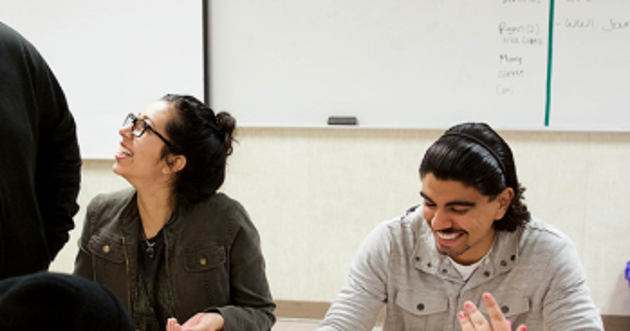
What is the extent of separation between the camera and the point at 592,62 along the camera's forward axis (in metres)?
3.95

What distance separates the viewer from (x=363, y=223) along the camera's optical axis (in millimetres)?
4140

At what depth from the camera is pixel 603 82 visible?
3.96 m

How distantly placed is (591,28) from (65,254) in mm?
3049

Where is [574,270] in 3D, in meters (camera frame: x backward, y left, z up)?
(-2.00, -0.65, -0.27)

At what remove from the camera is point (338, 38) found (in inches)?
157

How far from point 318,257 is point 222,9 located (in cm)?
144

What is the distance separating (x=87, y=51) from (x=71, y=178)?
191cm

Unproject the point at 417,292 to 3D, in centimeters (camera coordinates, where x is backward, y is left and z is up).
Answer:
(-203, -27, -33)

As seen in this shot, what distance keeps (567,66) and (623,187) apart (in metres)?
0.69

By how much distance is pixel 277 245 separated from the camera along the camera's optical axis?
4.20 m

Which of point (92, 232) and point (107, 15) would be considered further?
point (107, 15)

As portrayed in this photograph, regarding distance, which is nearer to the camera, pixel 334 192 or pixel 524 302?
pixel 524 302

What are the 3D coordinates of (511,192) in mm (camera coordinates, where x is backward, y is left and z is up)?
(-1965, -485, -69)

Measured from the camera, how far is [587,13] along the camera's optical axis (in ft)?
12.9

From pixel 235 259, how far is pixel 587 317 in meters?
0.93

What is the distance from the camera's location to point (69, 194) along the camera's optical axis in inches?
90.9

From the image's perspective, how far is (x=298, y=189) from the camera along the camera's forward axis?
4137 mm

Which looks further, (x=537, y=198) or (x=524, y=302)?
(x=537, y=198)

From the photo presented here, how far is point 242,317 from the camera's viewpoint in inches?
80.5

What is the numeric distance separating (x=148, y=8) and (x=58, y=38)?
546 millimetres
